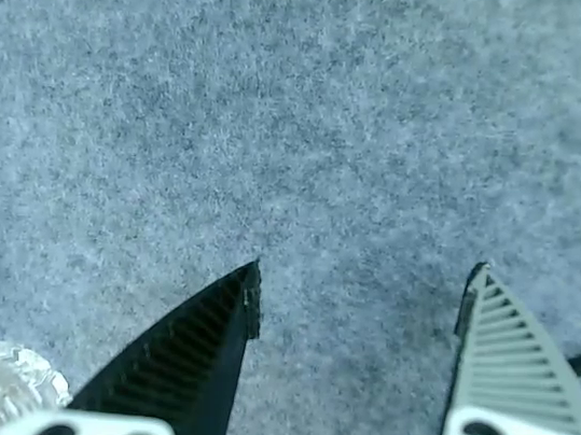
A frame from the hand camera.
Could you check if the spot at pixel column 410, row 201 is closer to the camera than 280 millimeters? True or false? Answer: True.
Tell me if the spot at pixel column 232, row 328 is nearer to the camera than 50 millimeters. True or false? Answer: False.
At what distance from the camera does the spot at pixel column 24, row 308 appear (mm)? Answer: 188
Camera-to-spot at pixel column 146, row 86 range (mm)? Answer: 171
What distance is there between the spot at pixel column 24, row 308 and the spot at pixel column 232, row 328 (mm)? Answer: 121
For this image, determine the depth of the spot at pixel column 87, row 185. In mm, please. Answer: 180
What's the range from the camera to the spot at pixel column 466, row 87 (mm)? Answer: 137
